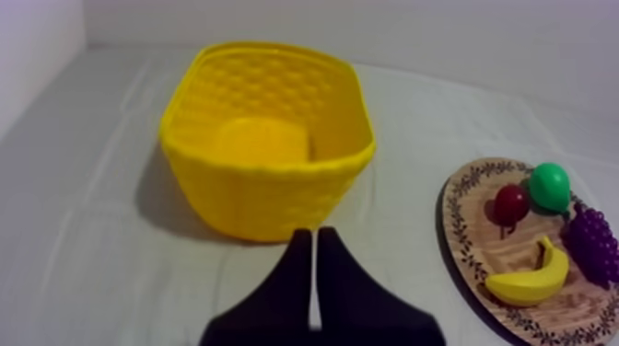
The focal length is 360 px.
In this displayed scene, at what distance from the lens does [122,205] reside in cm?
37.3

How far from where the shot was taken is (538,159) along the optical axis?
0.568m

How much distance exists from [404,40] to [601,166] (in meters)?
0.534

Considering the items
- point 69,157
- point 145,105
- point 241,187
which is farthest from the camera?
point 145,105

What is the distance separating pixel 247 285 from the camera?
1.065ft

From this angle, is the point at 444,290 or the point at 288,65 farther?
the point at 288,65

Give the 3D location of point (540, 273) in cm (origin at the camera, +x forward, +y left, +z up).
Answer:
(32.2, -25.6, -10.9)

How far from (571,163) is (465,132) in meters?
0.260

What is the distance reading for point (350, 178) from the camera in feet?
1.026

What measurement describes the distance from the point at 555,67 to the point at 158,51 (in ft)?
3.106

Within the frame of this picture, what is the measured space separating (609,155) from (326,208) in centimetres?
79.3

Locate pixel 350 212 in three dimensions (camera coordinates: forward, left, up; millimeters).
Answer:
(416, -48, -43)

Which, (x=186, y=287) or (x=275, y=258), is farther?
(x=275, y=258)

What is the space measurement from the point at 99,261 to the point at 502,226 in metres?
0.488

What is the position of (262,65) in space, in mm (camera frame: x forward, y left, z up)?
(452, 62, 145)

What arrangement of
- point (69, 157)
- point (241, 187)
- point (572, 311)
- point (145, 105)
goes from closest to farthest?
point (241, 187), point (572, 311), point (69, 157), point (145, 105)

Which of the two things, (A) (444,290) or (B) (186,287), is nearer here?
(B) (186,287)

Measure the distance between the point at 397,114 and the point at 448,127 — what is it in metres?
0.096

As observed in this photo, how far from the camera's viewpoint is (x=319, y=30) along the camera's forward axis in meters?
0.675

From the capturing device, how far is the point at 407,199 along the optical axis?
44.6 cm

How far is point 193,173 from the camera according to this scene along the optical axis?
287 millimetres

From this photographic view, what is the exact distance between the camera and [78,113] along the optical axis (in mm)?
489

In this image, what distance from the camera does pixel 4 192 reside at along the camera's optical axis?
0.348 metres
